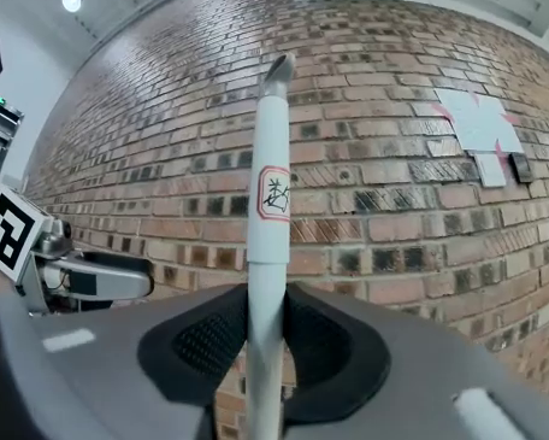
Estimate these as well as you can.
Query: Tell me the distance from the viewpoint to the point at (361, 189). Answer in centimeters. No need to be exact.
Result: 36
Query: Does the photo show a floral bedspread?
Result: nope
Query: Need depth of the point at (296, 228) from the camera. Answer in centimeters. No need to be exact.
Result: 38
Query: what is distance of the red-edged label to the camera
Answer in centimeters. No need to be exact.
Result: 10
